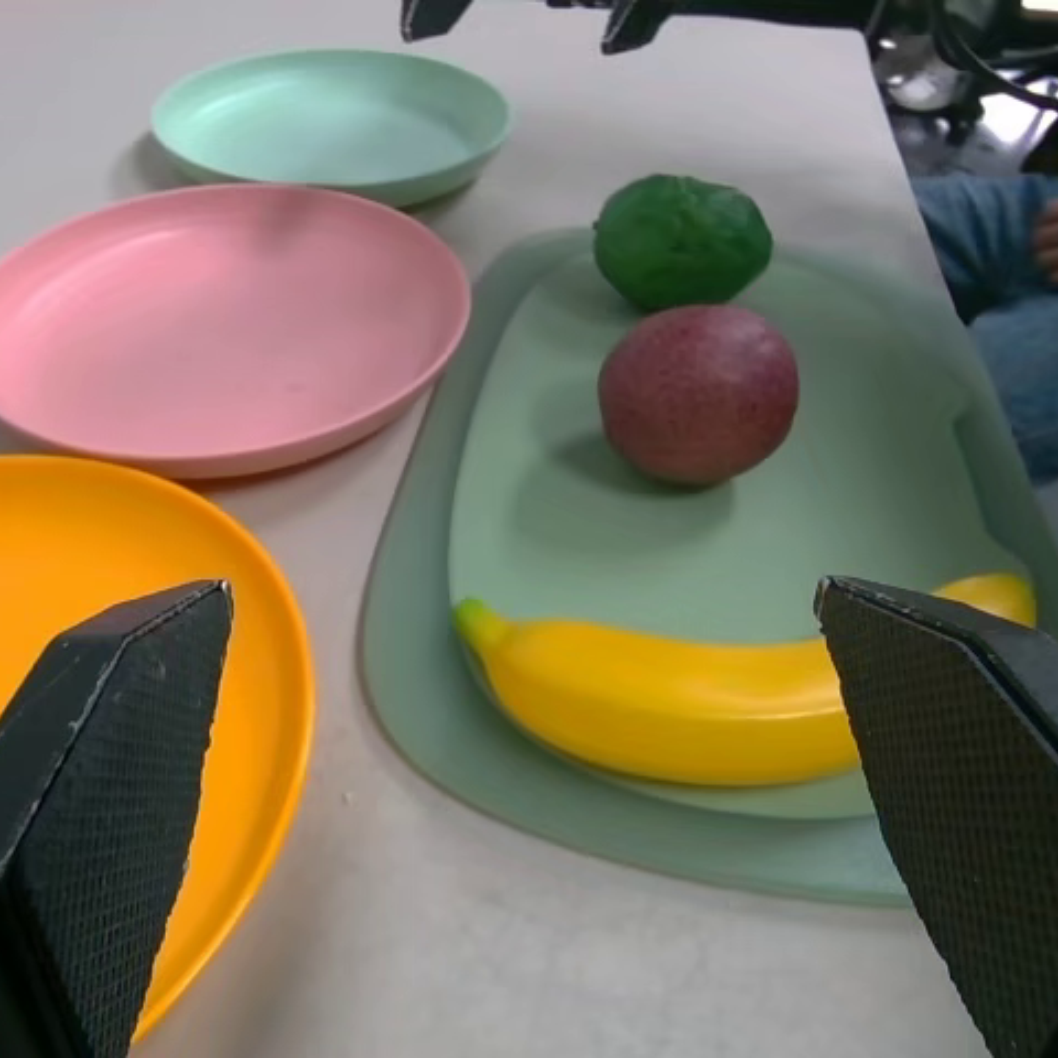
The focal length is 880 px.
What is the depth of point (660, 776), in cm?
20.4
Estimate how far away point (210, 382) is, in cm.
32.2
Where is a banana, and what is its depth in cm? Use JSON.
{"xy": [631, 704], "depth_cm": 20.1}
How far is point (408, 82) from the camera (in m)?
0.520
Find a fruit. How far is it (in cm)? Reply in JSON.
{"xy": [679, 241], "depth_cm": 33.5}
